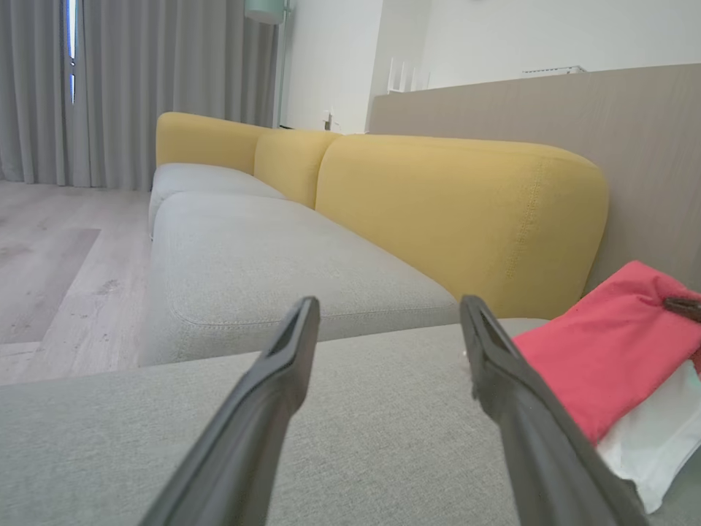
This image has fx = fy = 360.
dist point (423, 218) to the grey-and-yellow sofa at (460, 212)?
About 13.3cm.
quick check: the grey-and-yellow sofa at (460, 212) or point (61, 340) closer to cam?
The grey-and-yellow sofa at (460, 212).
How far back from the lens is point (39, 117)?
About 277.3cm.
What distance is point (471, 85) from the camera at?
About 119.5cm.
is point (59, 103) nearer to camera compared to point (423, 218)
Write 1 for yes and 0 for no.
0
i need the depth for point (420, 506)
About 20.6cm.
Compute the norm of the vector from point (420, 506) to point (61, 340).
About 111.9cm.
Please report the distance between the lens and point (547, 217).
About 66.8cm.
